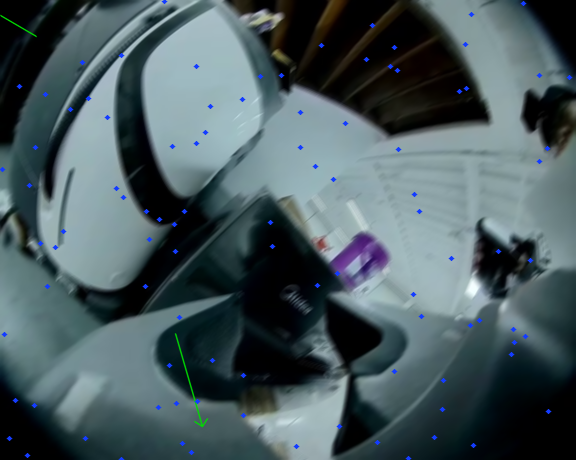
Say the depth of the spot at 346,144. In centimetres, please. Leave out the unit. 144
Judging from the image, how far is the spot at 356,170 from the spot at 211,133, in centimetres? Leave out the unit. 328
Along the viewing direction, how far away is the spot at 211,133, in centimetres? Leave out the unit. 24
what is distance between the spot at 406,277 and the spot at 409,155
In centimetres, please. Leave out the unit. 456
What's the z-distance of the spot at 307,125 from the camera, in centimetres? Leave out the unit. 130
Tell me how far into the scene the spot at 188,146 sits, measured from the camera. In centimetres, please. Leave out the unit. 23
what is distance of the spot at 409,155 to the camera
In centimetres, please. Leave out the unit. 130
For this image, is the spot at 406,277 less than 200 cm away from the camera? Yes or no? no
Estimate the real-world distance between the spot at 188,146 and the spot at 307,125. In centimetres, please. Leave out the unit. 148
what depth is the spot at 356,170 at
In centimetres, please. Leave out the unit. 283
